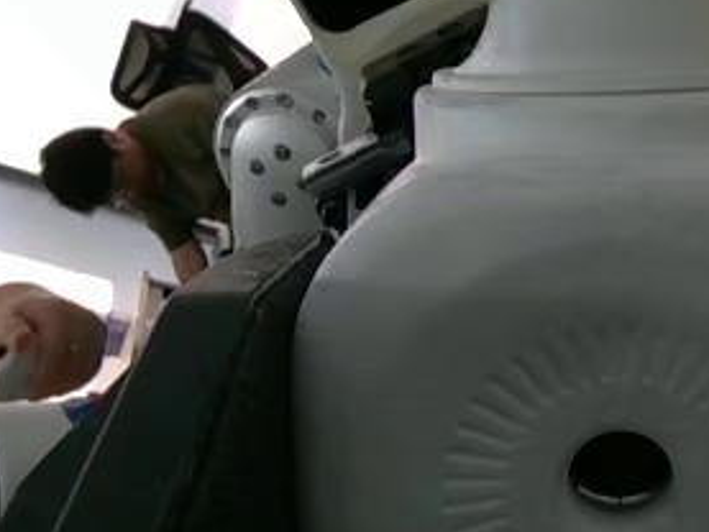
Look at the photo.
Query: Depth reading at the spot at pixel [331, 175]? Report lengths in millimeters. Leave out the unit.
Result: 204
Query: So how far away from us is the spot at pixel [390, 512] in this picture? Report lengths in millimeters. Leave out the unit.
Result: 85
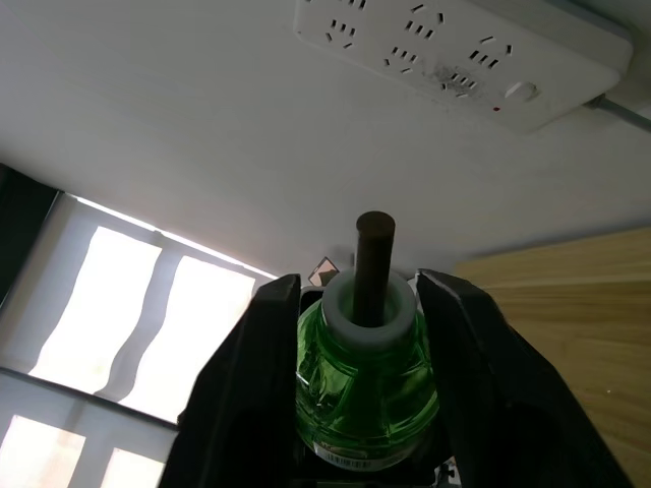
Query: Depth reading at the spot at pixel [227, 124]? Report lengths in millimeters. Leave out the unit.
Result: 482
Query: So how far away from us is the spot at pixel [471, 50] in this picture? Report lengths in millimeters. Leave out the unit.
Result: 219
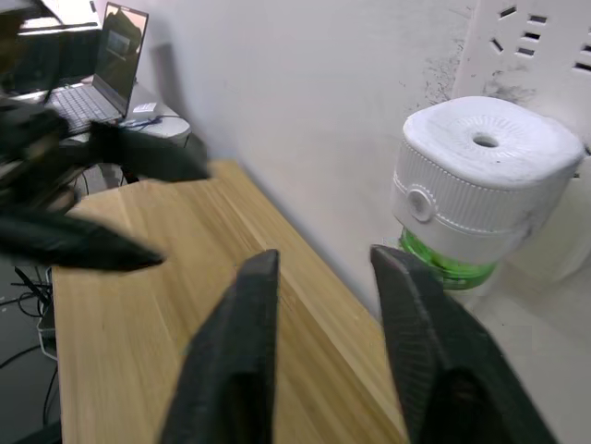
Query: Depth reading at the spot at pixel [399, 260]? Report lengths in millimeters. Leave out the unit.
Result: 86
Query: So how far away from us is the spot at pixel [358, 21] in this picture? Report lengths in millimeters. Leave out the unit.
Result: 269
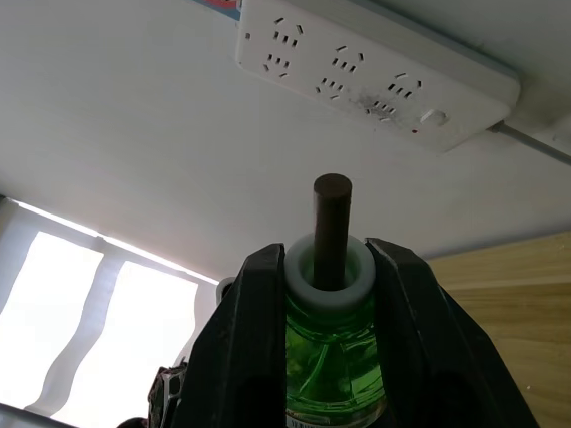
Query: Depth reading at the spot at pixel [391, 45]? Report lengths in millimeters. Leave out the unit.
Result: 218
Query: So how far away from us is the spot at pixel [268, 298] in this picture? Report lengths in millimeters. Leave out the unit.
Result: 74
